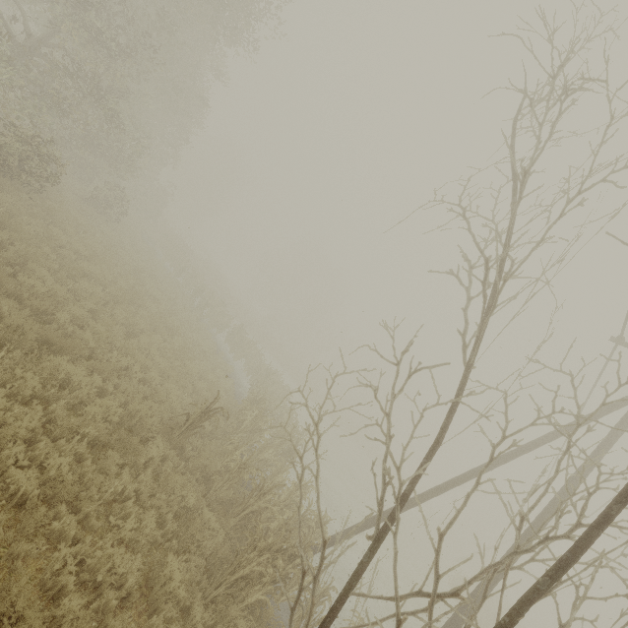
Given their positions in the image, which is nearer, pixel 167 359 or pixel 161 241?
pixel 167 359

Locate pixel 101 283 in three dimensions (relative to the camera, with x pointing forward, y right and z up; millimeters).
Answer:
(12171, -8199, 1160)

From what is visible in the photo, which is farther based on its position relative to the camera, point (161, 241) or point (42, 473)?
point (161, 241)

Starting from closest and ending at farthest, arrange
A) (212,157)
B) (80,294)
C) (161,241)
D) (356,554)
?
(80,294), (356,554), (161,241), (212,157)

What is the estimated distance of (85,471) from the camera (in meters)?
5.66

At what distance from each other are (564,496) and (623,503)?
7.21 meters

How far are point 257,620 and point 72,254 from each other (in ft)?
39.5

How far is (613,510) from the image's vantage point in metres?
2.80

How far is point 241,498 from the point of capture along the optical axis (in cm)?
855

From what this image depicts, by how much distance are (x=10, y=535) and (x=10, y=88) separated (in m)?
15.9

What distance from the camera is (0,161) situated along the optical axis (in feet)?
36.2

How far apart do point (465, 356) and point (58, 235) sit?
13656 millimetres

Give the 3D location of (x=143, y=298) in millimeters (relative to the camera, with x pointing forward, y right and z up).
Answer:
(14030, -7609, 679)

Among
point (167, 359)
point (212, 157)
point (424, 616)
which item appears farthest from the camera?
point (212, 157)

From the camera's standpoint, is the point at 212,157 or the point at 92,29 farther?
the point at 212,157

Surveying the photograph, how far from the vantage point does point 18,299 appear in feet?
25.4

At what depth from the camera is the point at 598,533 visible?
9.16ft

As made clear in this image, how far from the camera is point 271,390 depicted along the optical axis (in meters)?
19.2

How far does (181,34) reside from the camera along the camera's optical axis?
18.5 meters
